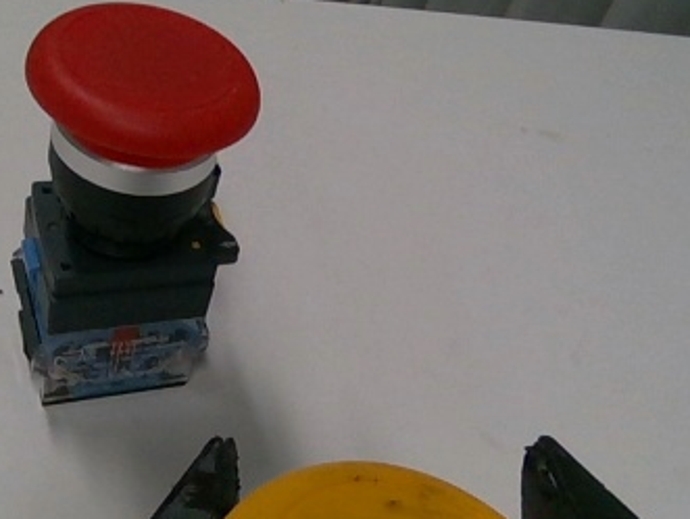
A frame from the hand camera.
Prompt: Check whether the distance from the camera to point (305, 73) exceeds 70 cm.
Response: No

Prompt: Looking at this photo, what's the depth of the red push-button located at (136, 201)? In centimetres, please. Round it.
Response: It's about 13 cm away.

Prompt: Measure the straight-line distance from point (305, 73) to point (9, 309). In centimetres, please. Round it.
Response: Estimated: 14 cm.

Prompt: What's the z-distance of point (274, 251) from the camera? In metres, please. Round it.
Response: I'd say 0.22 m.

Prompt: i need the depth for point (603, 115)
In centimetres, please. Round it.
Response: About 33 cm.

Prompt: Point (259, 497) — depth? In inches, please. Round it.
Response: The depth is 3 in.

